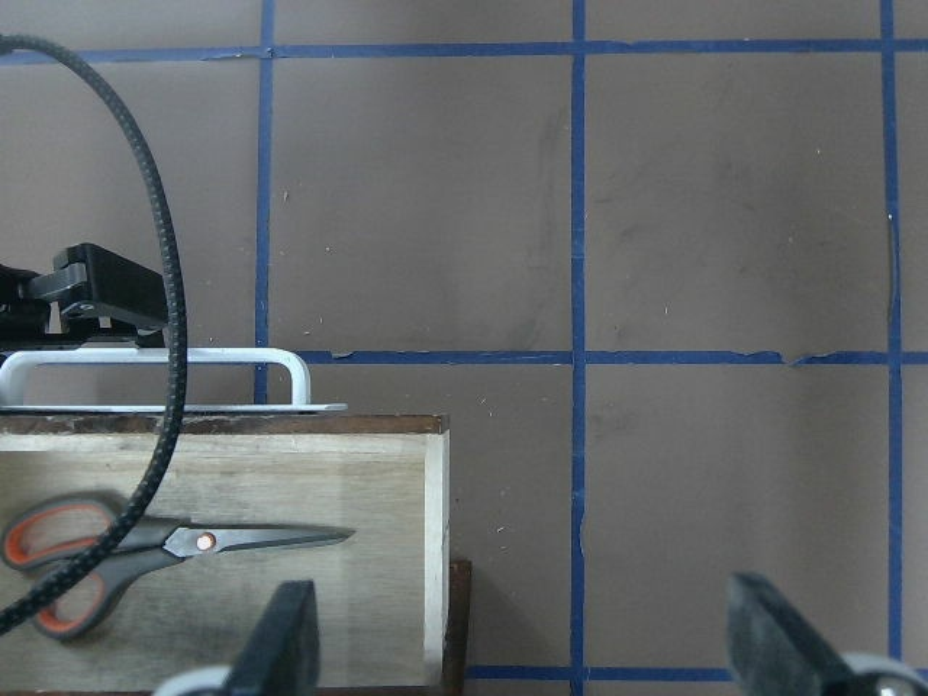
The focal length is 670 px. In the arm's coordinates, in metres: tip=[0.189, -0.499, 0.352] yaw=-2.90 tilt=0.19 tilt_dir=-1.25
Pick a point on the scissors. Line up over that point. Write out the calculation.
Scissors: at (60, 528)
Spot straight below the gripper: (496, 466)
Offset right in the picture ≈ -0.252 m
Offset up in the picture ≈ -0.018 m
Picture right, in the arm's axes = (cos(yaw), sin(yaw)) = (cos(-2.90), sin(-2.90)) = (-0.971, -0.239)
Picture up, in the arm's axes = (-sin(yaw), cos(yaw)) = (0.239, -0.971)
Move = offset right · picture right + offset up · picture up = -0.252 · (-0.971, -0.239) + (-0.018) · (0.239, -0.971) = (0.240, 0.078) m
Target = tip + move = (0.189, -0.499) + (0.240, 0.078) = (0.429, -0.421) m
Length of the move = √(0.240² + 0.078²) = 0.252 m
Lined up before moving (within 0.02 m)? 0.252 ≥ 0.02, so no
